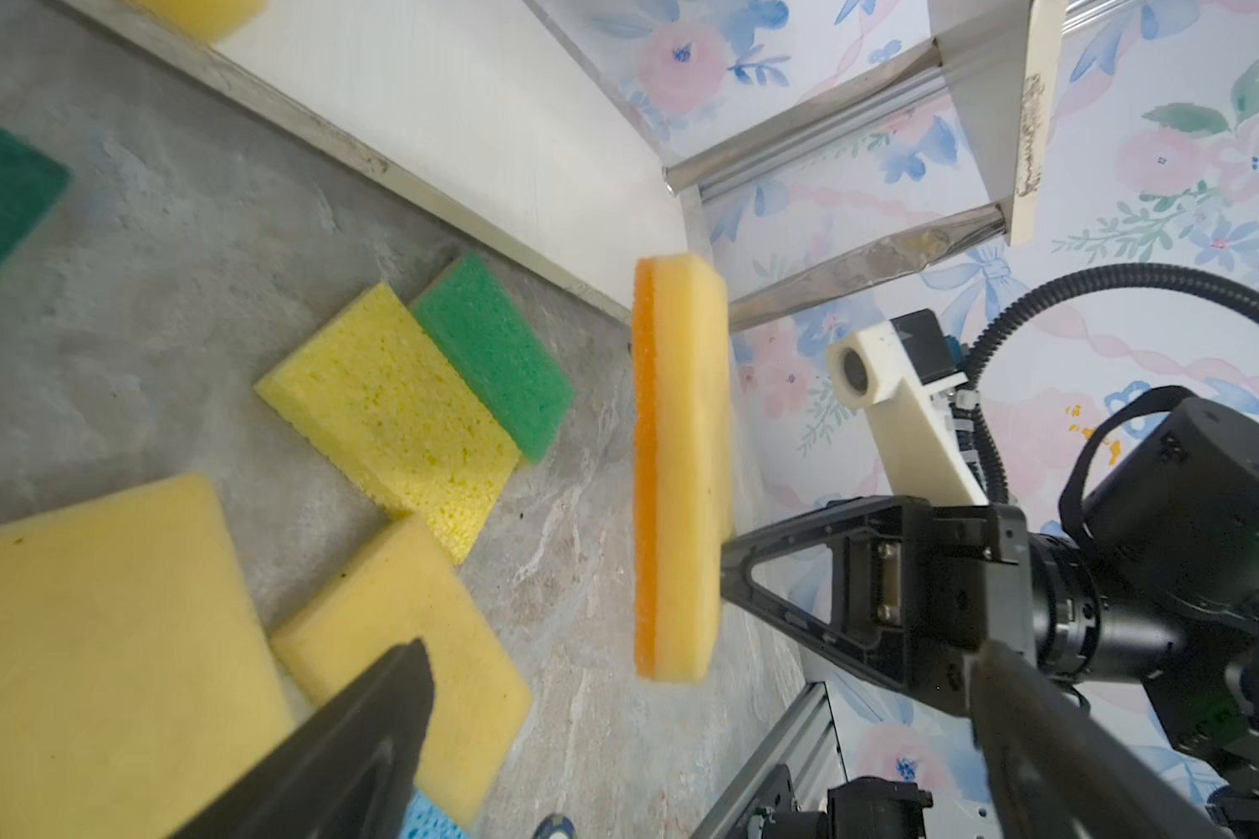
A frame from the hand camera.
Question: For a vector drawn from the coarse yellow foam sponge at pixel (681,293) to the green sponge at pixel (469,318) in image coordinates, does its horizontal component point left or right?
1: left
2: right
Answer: 1

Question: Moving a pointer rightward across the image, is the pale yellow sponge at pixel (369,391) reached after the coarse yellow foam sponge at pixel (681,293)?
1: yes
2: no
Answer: 2

